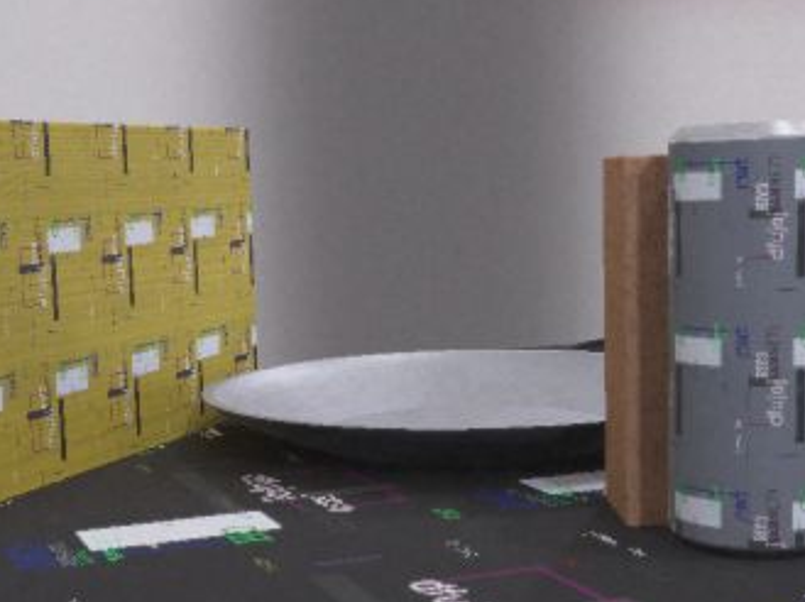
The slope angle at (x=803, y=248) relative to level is 90°.
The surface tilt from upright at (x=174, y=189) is 0°.
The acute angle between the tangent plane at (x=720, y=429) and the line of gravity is 0°.
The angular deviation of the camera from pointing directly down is 85°.
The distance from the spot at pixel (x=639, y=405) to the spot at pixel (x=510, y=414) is 0.22 m.
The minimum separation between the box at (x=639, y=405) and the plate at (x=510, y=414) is 0.02 m.
